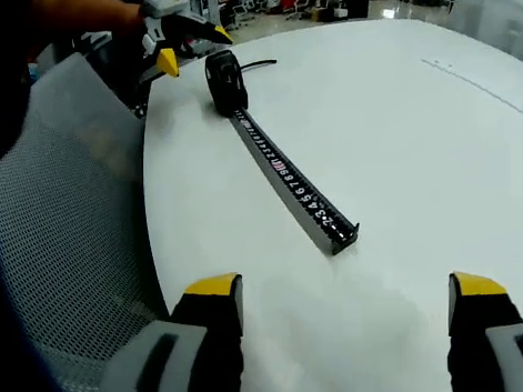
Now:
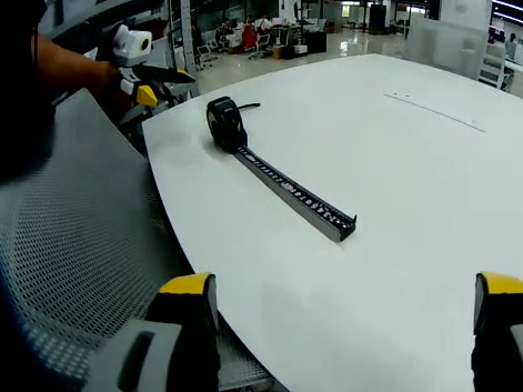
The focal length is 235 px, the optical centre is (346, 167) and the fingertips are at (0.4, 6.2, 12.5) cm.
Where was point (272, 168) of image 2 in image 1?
[267, 138]
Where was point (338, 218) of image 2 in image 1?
[334, 221]
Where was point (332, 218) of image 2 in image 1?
[327, 219]
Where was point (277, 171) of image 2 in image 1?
[271, 143]
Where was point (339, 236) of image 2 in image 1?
[332, 247]
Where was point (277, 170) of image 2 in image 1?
[271, 141]
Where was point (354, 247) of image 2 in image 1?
[351, 262]
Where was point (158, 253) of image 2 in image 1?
[133, 247]
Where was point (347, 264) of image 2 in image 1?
[338, 284]
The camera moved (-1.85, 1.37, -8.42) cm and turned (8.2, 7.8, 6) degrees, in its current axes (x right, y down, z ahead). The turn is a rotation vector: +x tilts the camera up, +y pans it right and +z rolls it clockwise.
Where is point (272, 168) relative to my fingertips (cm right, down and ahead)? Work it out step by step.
In image 1: (267, 138)
Lens distortion: small
Without the rotation = (267, 138) rotated by (-8.2, -7.8, -6) degrees = (229, 182)
Parallax in x = 229 − 272 = -43 px
Pixels from centre = 229 − 346 = -117 px
Depth = (focal length × move right − pixels from centre × move ahead) ÷ parallax = (235 × (-1.85) − (-117) × (-8.42)) ÷ (-43) = (-434.75 − 985.14) ÷ (-43) = -1419.89 ÷ (-43) = 33.0 cm
Right of the camera ≈ -10.7 cm
Down from the camera ≈ 0.2 cm
From the fingertips = (right, down, depth) − fingertips = (-10.7, 0.2, 33.0) − (0.4, 6.2, 12.5) = (-11.1, -6.0, 20.5) cm
Would closing now pinch that exact spot? no
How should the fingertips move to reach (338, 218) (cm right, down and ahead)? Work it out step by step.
In image 1: (334, 221)
Lens distortion: small
Without the rotation = (334, 221) rotated by (-8.2, -7.8, -6) degrees = (308, 262)
Parallax in y = 262 − 218 = 44 px
Pixels from centre = 262 − 167 = 95 px
Depth = (focal length × move down − pixels from centre × move ahead) ÷ parallax = (235 × 1.37 − 95 × (-8.42)) ÷ 44 = (321.95 − (-799.9)) ÷ 44 = 1121.85 ÷ 44 = 25.5 cm
Right of the camera = (x − centre x) × depth ÷ focal length = (338 − 346) × 25.5 ÷ 235 = -0.9 cm
Down from the camera = (y − centre y) × depth ÷ focal length = (218 − 167) × 25.5 ÷ 235 = 5.5 cm
From the fingertips = (right, down, depth) − fingertips = (-0.9, 5.5, 25.5) − (0.4, 6.2, 12.5) = (-1.3, -0.7, 13.0) cm
Would closing now pinch that exact spot? no
